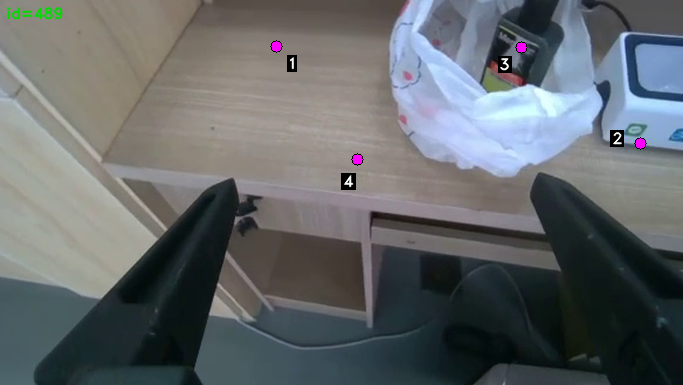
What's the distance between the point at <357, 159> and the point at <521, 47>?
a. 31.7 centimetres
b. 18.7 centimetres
b. 18.7 centimetres
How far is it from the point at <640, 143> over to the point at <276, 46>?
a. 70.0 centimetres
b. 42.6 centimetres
b. 42.6 centimetres
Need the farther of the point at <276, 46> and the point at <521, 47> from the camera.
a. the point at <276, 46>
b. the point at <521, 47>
a. the point at <276, 46>
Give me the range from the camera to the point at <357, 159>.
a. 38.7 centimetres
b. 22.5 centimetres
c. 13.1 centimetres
a. 38.7 centimetres
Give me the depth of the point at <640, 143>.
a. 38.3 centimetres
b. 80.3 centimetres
a. 38.3 centimetres
